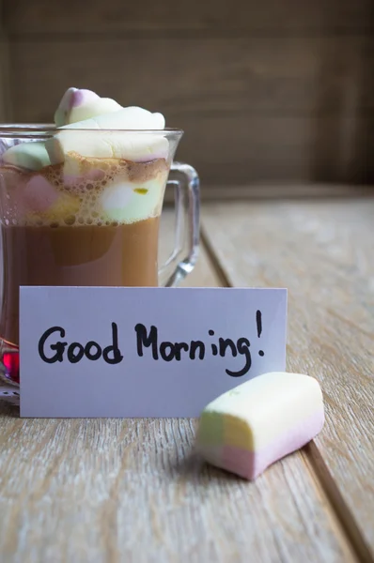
required jaw opening for the marshmallow on table at 260,422 (cm) = 2.5
the mug handle at 183,225 tip-to-tip length (cm) = 5.1
the white note card at 144,348/the mug handle at 183,225 closer to camera = white note card
lens-to-marshmallow on table at 260,422 distance (cm) = 31.4
